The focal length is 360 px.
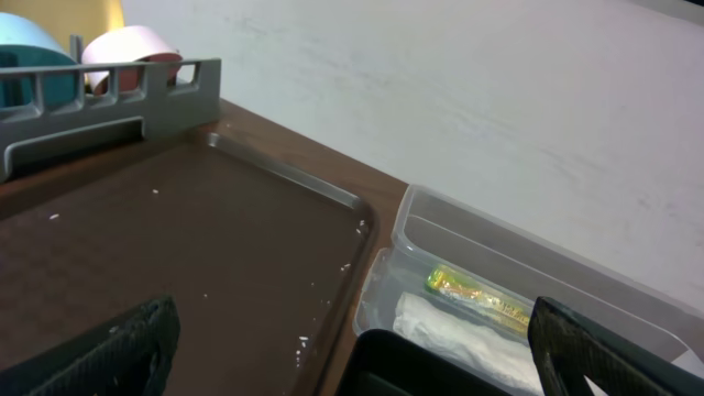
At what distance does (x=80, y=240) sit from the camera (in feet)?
0.96

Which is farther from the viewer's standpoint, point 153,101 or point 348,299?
point 153,101

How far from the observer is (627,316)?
1.155 feet

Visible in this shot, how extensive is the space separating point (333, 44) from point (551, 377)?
0.57 m

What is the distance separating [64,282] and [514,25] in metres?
0.58

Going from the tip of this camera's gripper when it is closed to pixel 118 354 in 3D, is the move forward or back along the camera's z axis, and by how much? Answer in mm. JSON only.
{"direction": "back", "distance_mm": 24}

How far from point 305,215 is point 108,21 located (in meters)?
0.40

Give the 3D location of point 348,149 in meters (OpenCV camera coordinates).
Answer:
(-0.001, -0.084, 0.634)

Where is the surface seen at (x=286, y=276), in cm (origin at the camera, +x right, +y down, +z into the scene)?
(-5.9, 7.6, 33.7)

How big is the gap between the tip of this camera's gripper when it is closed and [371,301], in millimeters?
251

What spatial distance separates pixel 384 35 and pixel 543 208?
37.1 centimetres

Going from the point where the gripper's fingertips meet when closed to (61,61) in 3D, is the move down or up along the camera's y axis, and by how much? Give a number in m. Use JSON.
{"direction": "up", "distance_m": 0.161}

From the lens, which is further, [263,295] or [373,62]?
[373,62]

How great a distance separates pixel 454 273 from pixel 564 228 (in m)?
0.31

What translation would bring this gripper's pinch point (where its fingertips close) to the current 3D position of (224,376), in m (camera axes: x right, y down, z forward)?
(-0.083, 0.087, 0.144)

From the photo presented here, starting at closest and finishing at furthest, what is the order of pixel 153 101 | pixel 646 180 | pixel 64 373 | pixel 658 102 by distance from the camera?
1. pixel 64 373
2. pixel 153 101
3. pixel 658 102
4. pixel 646 180

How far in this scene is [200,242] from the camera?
1.104 ft

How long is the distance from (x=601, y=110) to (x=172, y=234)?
567 millimetres

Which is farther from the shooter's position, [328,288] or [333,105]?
[333,105]

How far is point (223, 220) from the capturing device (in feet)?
1.23

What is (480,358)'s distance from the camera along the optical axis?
300mm

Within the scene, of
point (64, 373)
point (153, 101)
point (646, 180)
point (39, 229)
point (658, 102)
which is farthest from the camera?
point (646, 180)

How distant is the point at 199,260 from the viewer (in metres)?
0.32

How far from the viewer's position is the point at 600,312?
0.36 meters

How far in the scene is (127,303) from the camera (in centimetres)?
26.0

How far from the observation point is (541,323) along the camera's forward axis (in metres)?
0.09

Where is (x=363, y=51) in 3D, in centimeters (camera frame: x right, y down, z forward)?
(2.3, -23.0, 56.4)
